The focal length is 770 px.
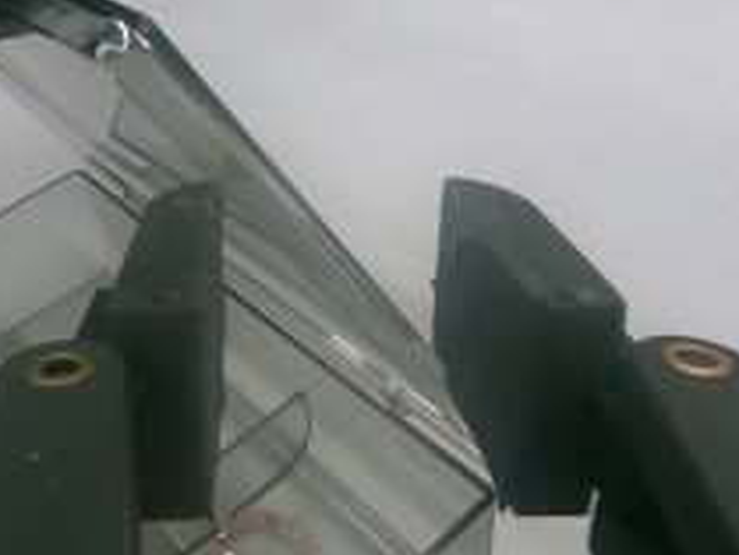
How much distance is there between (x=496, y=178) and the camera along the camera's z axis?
0.982 ft

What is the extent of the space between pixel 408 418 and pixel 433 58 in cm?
24.6

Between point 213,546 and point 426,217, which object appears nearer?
point 213,546

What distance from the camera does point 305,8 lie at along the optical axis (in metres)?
0.432

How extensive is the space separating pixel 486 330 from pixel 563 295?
1.1cm

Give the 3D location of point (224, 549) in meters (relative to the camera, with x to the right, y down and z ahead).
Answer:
(-0.037, 0.069, 0.195)

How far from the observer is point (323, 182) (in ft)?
1.018

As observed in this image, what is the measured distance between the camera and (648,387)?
6.9 centimetres

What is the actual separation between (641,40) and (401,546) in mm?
273

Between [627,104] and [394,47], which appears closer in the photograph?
[627,104]

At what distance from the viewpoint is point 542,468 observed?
3.16 inches

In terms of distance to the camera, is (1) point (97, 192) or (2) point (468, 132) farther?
(2) point (468, 132)

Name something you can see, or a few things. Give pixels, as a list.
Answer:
- raised lid [238,182]

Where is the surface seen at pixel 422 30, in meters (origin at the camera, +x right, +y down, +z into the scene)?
(0.027, -0.128, 0.397)

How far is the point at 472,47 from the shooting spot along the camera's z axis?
1.241 ft

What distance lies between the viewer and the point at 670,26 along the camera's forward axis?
37.2 cm

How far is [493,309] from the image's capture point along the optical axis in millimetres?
82

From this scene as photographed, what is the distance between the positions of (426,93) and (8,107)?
0.715ft
